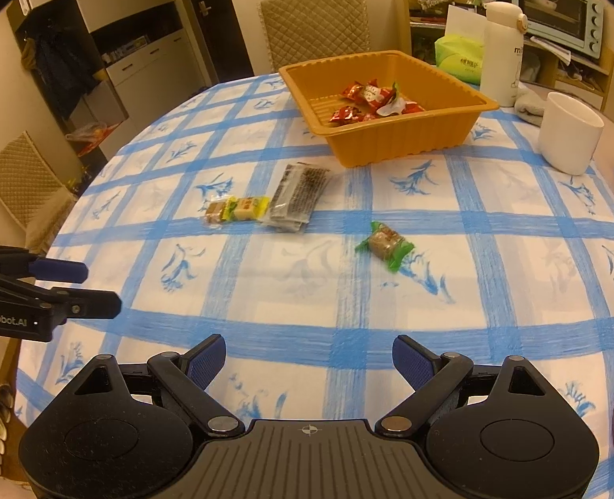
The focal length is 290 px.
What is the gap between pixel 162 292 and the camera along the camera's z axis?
260 millimetres

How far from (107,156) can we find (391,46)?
2.059 m

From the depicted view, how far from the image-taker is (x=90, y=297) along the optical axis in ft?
0.489

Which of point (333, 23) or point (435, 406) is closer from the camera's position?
point (435, 406)

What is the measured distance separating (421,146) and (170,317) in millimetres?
315

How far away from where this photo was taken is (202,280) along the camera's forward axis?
0.259 meters

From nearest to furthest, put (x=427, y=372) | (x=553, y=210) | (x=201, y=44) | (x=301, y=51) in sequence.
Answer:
(x=427, y=372), (x=553, y=210), (x=301, y=51), (x=201, y=44)

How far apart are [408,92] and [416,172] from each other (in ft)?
0.717

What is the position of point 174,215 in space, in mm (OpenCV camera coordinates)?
(-159, -42, 330)

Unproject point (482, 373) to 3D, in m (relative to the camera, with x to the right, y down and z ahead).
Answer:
(0.055, 0.038, 0.075)

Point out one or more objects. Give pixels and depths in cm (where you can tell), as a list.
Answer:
- green tissue pack [460,57]: 42.2 cm
- green-wrapped candy [384,244]: 22.6 cm
- white cup [569,132]
- white bottle [501,49]: 30.8 cm
- orange tray [389,146]: 29.5 cm
- quilted chair [314,29]: 97.7 cm

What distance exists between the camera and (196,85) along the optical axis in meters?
2.741

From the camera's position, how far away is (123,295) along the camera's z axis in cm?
26.8

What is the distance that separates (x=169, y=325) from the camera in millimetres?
235

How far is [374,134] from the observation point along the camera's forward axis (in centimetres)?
27.4

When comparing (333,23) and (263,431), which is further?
(333,23)

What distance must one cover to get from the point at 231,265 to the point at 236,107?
389 millimetres

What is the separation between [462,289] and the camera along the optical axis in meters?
0.205
